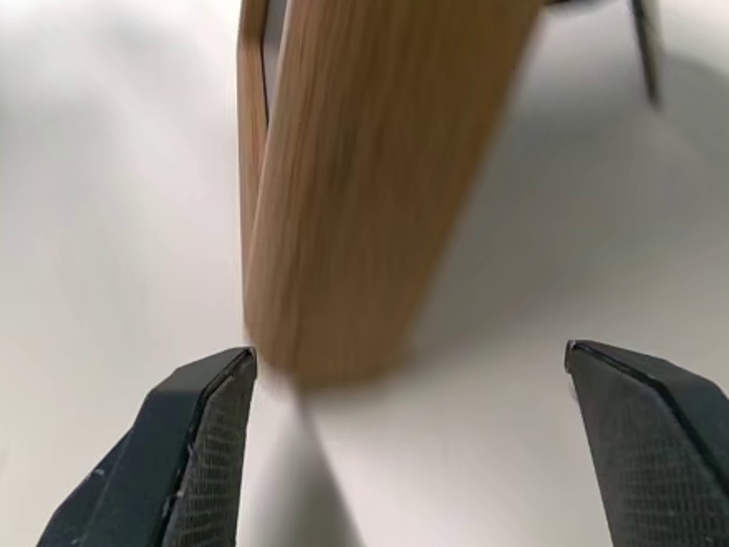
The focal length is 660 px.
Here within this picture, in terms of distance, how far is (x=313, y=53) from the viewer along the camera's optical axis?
90 mm

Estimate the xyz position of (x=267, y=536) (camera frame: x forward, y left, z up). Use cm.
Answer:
(11.3, 1.7, -4.6)

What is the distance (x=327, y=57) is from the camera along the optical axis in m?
0.090

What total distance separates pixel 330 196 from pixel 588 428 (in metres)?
0.052

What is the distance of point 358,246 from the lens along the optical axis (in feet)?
0.346

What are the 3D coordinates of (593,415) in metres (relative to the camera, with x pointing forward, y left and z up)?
(0.094, -0.033, -0.020)

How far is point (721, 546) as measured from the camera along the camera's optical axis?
0.062 metres

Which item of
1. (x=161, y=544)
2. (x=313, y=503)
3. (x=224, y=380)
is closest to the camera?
(x=161, y=544)

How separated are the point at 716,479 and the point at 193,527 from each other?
5.3 centimetres

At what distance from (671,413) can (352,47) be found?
0.060 m

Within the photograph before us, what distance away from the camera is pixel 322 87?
93mm

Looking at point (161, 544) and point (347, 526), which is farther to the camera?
point (347, 526)

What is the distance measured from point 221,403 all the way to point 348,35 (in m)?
0.050

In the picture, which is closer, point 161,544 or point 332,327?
point 161,544

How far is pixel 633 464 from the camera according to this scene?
81 mm

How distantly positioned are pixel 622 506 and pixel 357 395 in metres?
0.058

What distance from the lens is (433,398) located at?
12.6cm

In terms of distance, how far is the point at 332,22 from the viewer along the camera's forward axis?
87 millimetres

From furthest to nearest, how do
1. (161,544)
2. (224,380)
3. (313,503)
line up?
(313,503), (224,380), (161,544)

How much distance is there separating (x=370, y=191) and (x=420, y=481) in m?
0.053

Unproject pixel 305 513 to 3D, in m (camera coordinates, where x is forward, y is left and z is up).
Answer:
(0.115, 0.011, -0.043)

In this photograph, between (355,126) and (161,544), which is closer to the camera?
(161,544)

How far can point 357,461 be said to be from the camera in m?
0.120
